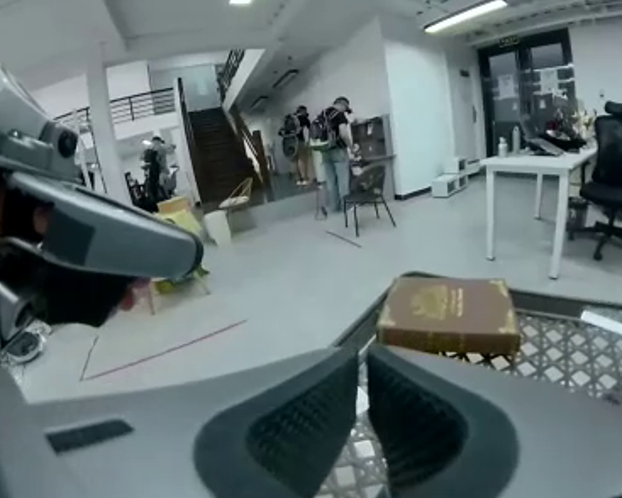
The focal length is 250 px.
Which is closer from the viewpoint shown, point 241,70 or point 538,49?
point 538,49

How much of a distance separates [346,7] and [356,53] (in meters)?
0.799

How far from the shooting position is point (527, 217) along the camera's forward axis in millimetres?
2067

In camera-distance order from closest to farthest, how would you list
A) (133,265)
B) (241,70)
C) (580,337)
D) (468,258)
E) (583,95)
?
(133,265), (580,337), (468,258), (583,95), (241,70)

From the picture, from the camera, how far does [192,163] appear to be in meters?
5.133

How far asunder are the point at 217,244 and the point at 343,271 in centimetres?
201.4

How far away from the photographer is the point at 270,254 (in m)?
2.718

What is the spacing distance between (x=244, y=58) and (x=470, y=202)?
15.882ft

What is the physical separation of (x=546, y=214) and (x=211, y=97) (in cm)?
1001.0

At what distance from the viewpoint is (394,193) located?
3.655m

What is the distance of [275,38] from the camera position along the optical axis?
116.80 inches

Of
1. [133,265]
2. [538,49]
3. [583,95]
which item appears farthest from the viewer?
[538,49]

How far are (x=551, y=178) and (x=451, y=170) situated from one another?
1.839m

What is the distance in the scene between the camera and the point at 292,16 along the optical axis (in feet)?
7.837

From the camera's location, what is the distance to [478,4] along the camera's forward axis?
1709 mm

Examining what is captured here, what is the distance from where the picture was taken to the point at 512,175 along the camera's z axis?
12.182 ft

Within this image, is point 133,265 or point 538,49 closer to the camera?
point 133,265

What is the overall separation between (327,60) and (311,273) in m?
3.972

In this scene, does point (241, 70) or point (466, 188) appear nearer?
point (466, 188)

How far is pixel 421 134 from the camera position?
10.958 feet

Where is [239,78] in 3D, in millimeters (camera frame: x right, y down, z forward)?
(-1689, -3664, 4934)

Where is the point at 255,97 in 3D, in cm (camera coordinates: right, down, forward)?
(-160.6, -396.6, 616.4)

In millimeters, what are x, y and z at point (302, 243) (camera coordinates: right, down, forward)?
(-94, -64, 2827)
